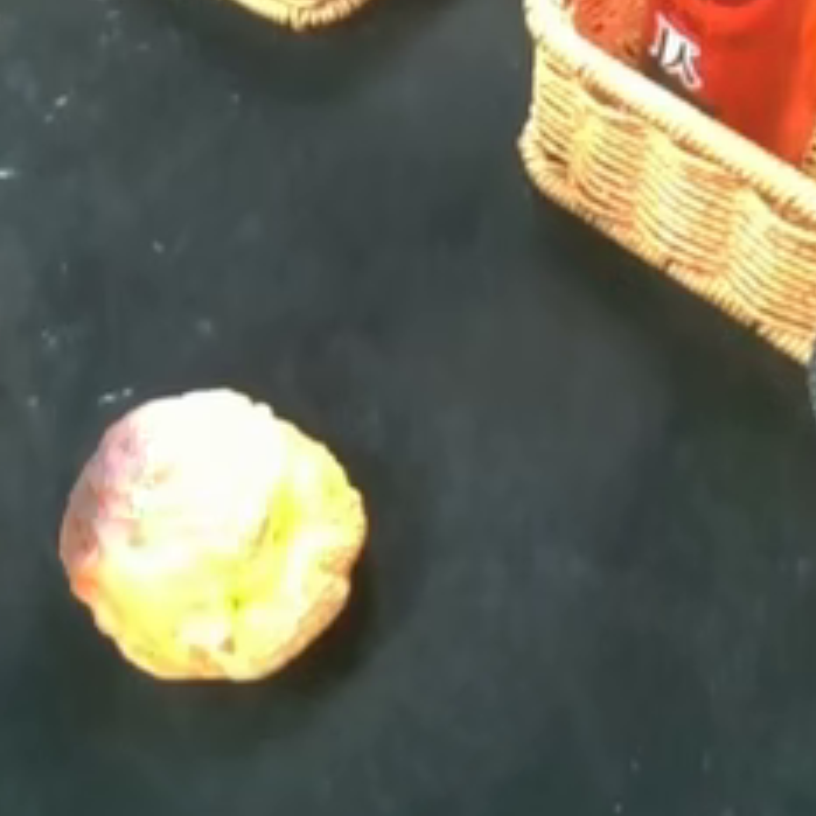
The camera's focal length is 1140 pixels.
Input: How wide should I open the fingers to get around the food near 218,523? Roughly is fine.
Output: The physical width of the food near 218,523 comes out to 7 cm.
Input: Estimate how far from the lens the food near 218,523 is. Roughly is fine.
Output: The depth of the food near 218,523 is 29 cm.
